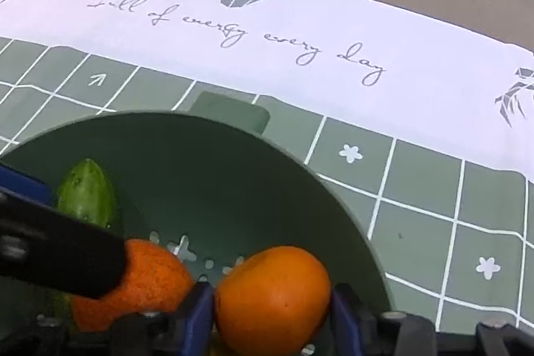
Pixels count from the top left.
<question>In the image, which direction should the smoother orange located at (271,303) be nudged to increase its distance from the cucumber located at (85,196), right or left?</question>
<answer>right</answer>
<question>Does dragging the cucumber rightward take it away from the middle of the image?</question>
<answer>no</answer>
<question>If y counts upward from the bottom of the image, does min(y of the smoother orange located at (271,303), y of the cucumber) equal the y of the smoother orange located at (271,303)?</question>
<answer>yes</answer>
